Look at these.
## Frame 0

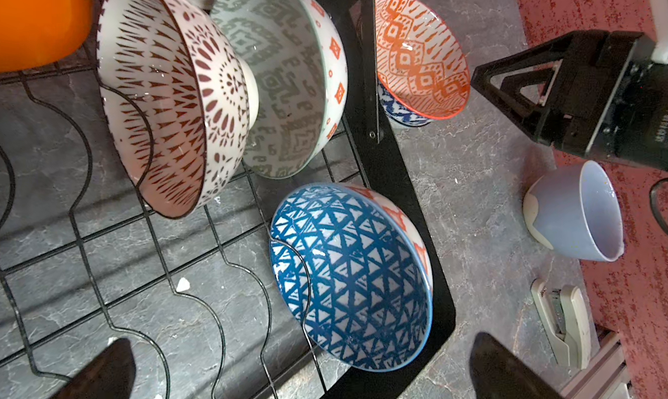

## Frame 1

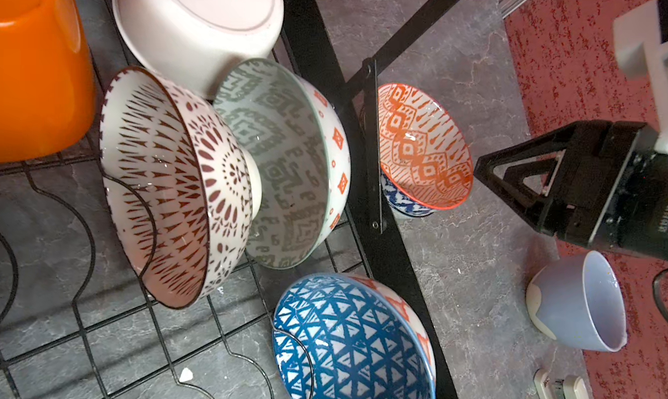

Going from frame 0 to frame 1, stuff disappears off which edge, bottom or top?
bottom
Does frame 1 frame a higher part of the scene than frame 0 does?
yes
